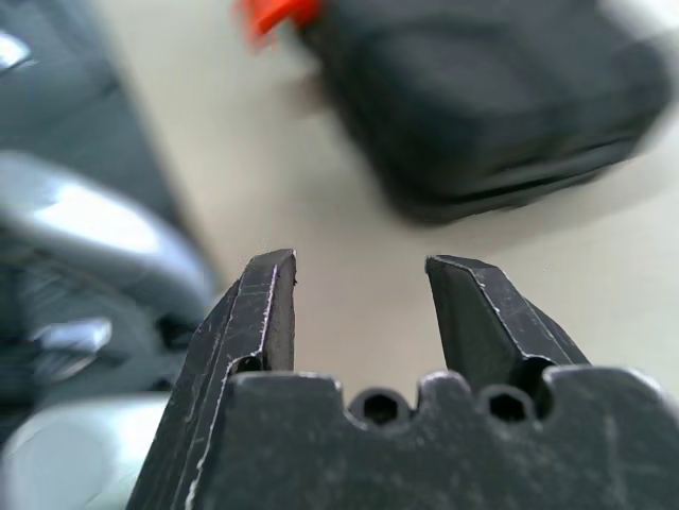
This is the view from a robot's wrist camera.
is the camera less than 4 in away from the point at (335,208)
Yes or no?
No.
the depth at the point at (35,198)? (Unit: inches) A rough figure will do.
I'd estimate 14 in.
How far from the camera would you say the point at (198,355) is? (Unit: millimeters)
The depth is 64 mm.
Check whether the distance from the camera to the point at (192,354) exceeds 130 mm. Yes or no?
No.
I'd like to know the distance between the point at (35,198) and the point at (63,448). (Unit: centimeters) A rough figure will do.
Approximately 21 cm.
